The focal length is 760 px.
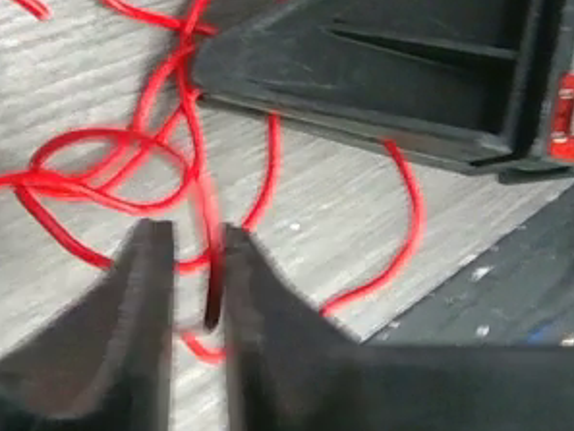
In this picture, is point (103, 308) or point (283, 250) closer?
point (103, 308)

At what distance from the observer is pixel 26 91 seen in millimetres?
172

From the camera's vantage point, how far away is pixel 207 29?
0.20 meters

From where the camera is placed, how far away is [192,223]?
21.5 cm

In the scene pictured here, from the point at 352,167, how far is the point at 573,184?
164 millimetres

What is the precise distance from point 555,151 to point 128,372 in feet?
0.42

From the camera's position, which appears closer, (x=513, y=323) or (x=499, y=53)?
(x=499, y=53)

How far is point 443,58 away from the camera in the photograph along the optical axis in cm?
18.9

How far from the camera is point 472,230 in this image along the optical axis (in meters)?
0.33

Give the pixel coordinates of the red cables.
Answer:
(111, 190)

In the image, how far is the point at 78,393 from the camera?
0.07 m

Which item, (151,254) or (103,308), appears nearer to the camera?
(103,308)

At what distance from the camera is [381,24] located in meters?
0.19

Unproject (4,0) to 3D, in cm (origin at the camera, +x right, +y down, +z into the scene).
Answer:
(-6.4, -4.9, 16.4)

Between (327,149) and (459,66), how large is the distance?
69 mm

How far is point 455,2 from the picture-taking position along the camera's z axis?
191 millimetres

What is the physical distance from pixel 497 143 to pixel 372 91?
33 millimetres

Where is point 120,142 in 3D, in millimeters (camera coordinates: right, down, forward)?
(-43, -19, 193)
